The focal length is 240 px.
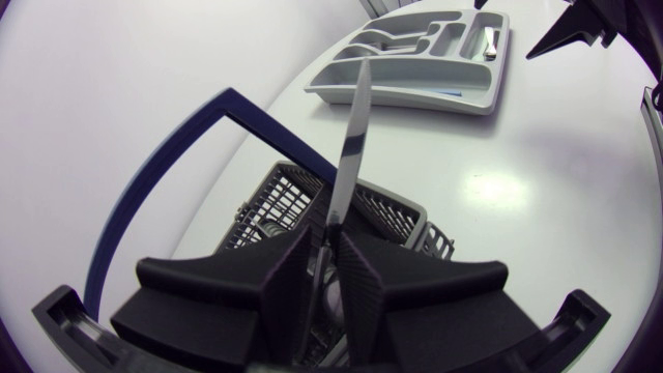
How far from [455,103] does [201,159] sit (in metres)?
0.618

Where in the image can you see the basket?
(399,211)

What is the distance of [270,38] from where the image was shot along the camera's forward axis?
69.6cm

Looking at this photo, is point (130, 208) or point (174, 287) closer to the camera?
point (174, 287)

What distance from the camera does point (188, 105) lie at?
55.8 cm

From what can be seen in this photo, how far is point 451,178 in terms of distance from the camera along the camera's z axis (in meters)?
0.224

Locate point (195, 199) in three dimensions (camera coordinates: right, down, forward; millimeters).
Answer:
(-361, 87, 599)

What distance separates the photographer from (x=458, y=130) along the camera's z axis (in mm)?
250

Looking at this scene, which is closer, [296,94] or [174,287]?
[174,287]

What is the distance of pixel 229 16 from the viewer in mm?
585

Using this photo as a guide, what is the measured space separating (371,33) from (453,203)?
43.9cm

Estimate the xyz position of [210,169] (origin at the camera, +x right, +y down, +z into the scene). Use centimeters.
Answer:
(-31.9, 0.1, 62.5)

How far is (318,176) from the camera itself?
146 mm

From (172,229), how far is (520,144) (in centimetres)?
76.4

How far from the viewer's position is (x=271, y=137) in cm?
11.9

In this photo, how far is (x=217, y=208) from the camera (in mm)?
515

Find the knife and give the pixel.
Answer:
[350,135]

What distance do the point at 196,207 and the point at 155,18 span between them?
0.572 meters

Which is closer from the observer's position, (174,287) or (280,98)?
(174,287)
